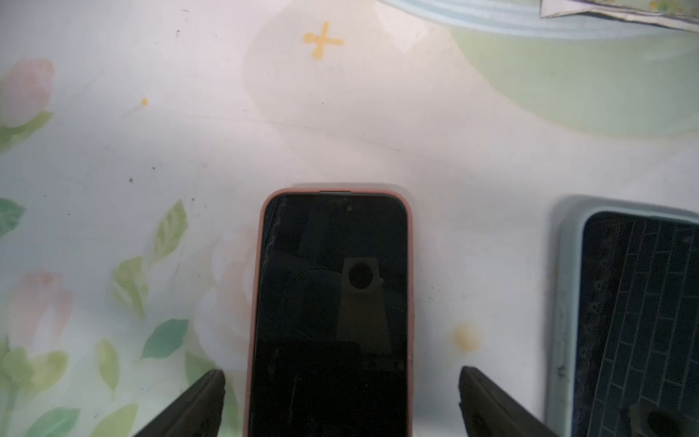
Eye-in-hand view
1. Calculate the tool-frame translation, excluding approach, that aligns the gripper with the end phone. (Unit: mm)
left: 4 mm / up: 8 mm
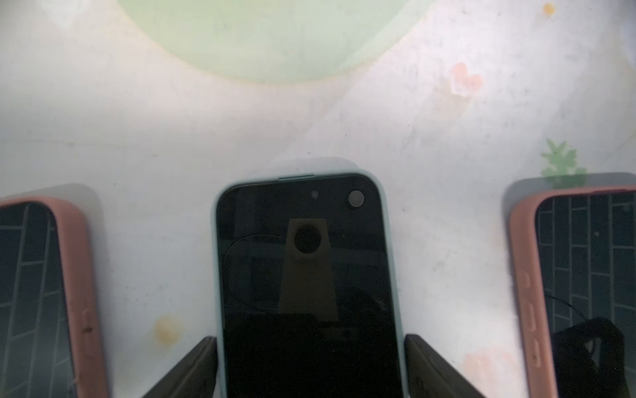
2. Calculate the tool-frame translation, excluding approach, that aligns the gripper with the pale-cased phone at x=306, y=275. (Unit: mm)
left: 2 mm / up: 24 mm
